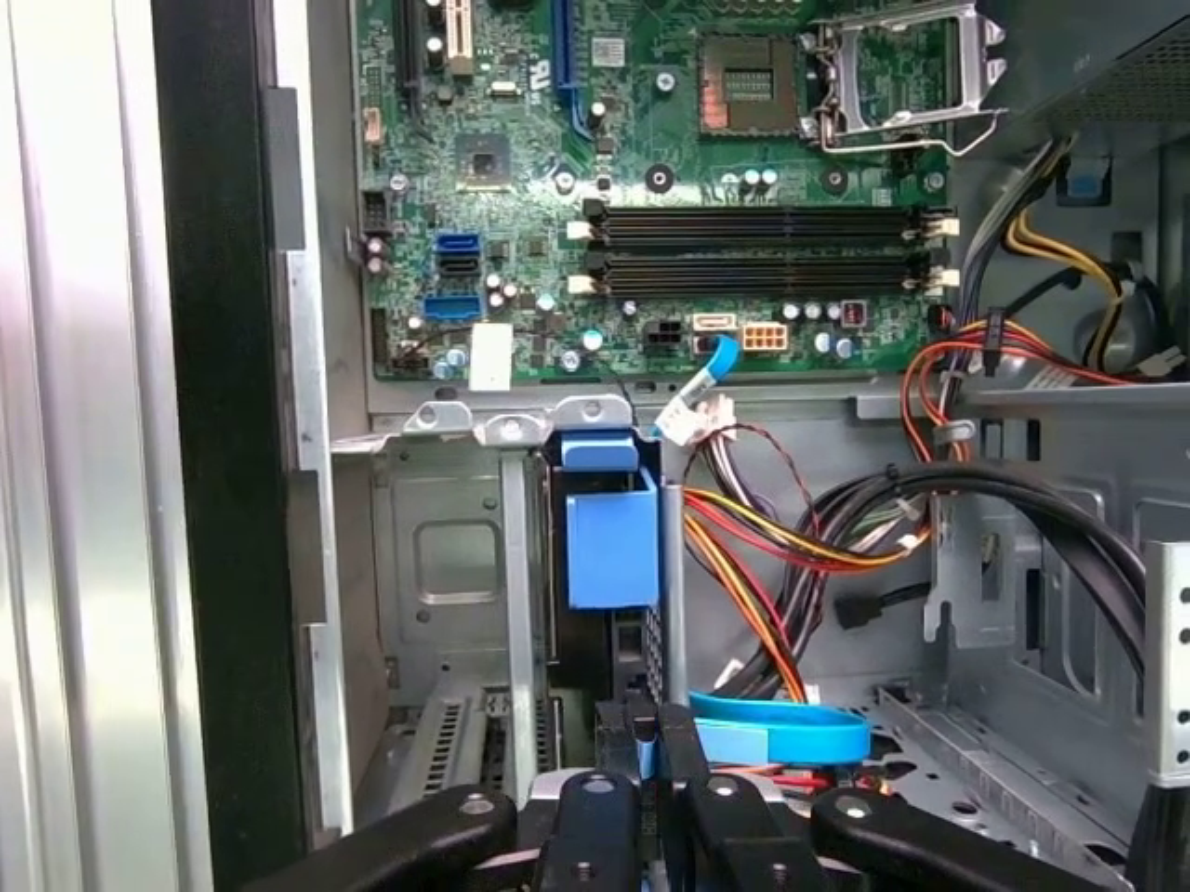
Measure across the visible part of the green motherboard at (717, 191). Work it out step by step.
Actual size ≈ 24.1 cm
Opposite edges: (361, 191), (945, 191)
Apparent size = 945 - 361 = 584 px
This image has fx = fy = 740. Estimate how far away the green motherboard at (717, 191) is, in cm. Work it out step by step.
Depth = focal length * actual size / apparent size = 740 * 24.1 / 584 = 30.5 cm
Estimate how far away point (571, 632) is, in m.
0.171
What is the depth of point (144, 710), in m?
0.314
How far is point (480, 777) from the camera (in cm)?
24.0
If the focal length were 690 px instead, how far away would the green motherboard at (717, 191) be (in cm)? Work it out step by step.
Depth = focal length * actual size / apparent size = 690 * 24.1 / 584 = 28.5 cm
